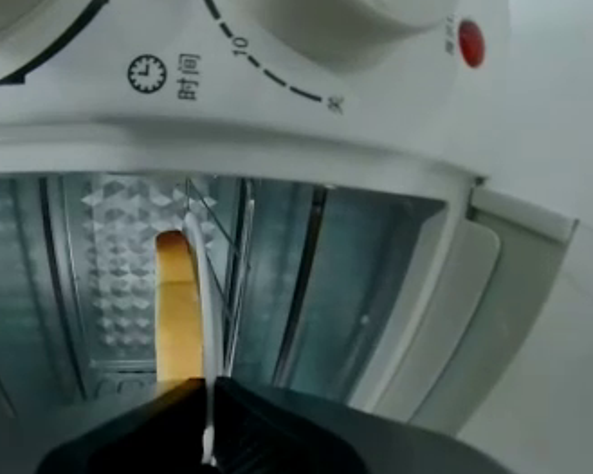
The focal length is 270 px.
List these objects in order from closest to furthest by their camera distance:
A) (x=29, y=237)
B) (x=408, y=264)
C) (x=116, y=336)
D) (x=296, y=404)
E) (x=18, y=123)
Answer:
1. (x=18, y=123)
2. (x=296, y=404)
3. (x=408, y=264)
4. (x=29, y=237)
5. (x=116, y=336)

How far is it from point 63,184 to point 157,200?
0.332 ft

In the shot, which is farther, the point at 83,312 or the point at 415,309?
the point at 83,312

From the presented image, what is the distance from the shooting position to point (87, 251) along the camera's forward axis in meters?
0.241

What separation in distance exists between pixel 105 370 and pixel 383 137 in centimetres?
41.3

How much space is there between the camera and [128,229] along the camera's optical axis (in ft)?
0.848

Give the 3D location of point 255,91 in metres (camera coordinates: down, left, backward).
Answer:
(-0.025, 0.006, -0.043)

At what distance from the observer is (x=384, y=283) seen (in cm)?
11.6

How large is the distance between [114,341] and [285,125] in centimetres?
37.7

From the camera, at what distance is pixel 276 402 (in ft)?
0.265

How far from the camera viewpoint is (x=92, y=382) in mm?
267

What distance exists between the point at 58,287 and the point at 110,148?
28.8 centimetres

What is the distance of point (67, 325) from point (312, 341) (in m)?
0.280

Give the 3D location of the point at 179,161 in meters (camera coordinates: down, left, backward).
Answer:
(-0.014, 0.020, -0.044)

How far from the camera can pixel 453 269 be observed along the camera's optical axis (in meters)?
0.093

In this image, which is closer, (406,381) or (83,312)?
(406,381)

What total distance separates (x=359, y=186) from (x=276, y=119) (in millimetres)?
27

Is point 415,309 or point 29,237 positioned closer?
point 415,309

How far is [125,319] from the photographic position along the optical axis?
293mm

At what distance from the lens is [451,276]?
9.4 cm

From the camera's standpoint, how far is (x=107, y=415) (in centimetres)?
5.4

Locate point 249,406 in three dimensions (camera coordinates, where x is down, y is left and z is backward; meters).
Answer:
(0.055, 0.012, -0.079)

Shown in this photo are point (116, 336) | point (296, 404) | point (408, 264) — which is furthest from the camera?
point (116, 336)
